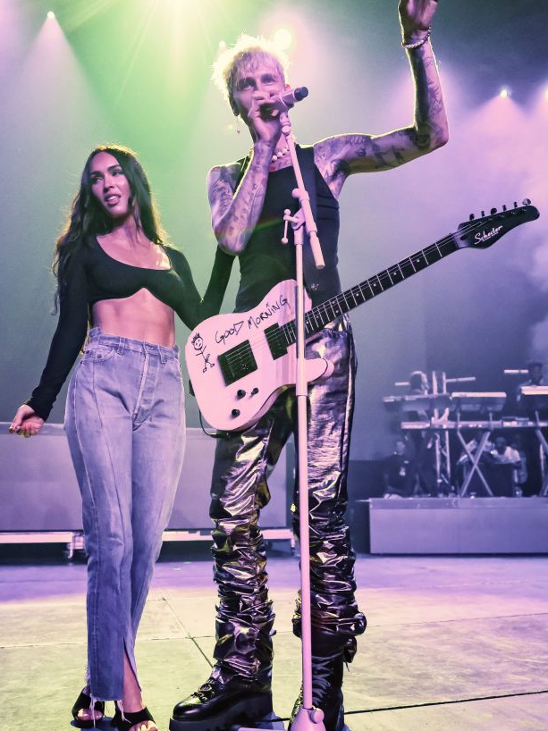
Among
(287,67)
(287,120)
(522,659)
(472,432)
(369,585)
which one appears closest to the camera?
(287,120)

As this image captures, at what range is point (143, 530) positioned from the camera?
1.89 metres

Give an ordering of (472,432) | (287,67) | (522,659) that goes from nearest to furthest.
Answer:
1. (287,67)
2. (522,659)
3. (472,432)

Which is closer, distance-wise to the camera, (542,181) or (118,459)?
(118,459)

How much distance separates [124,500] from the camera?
1.84 meters

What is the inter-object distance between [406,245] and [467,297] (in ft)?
4.34

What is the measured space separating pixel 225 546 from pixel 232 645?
284mm

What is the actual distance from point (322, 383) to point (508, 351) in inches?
340

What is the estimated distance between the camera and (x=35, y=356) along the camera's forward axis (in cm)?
772

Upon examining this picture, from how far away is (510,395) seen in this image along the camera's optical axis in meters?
9.42

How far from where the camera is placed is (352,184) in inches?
368

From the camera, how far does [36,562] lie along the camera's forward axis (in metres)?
6.15

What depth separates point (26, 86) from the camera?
8.09m

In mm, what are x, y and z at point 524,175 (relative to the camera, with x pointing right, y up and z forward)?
(4089, 3099, 9882)

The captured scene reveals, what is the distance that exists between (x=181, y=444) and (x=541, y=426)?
6951 mm

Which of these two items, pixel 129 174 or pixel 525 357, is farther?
pixel 525 357

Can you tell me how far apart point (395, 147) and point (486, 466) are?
23.1ft

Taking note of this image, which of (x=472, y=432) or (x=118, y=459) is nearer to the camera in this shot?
(x=118, y=459)

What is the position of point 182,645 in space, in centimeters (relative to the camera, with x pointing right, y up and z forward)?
(-42, -130, 279)

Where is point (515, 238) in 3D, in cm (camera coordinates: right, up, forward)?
(396, 209, 990)

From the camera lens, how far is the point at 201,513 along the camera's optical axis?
21.3 feet

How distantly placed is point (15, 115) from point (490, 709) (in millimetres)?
8530

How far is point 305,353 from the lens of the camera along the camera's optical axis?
6.05 ft
